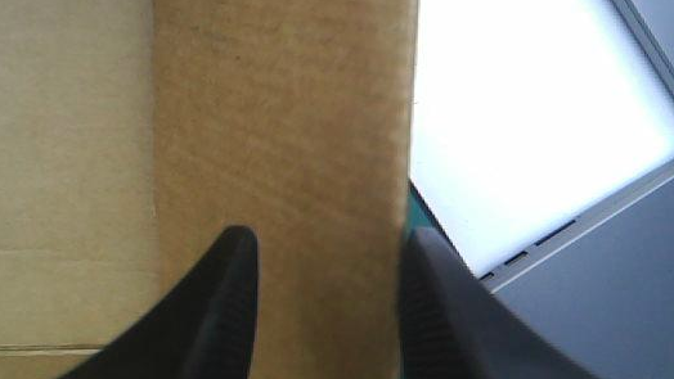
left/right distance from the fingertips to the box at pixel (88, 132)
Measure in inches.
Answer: 3.3 inches to the left
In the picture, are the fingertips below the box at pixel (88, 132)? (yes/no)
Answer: Yes
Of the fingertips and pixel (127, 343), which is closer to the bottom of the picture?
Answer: Pixel (127, 343)
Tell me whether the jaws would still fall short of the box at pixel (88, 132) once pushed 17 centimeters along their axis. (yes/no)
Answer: No
